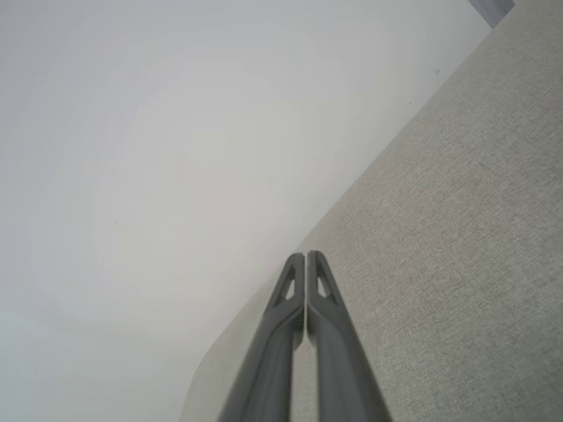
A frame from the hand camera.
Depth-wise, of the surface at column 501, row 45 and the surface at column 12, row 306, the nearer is the surface at column 501, row 45.
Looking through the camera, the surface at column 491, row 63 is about 27.5 centimetres away.
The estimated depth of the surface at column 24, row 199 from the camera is 46.8 centimetres.
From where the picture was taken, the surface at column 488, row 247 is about 18.0 centimetres away.
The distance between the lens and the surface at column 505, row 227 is 17.6 centimetres.
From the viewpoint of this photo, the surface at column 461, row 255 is 19.5 centimetres away.
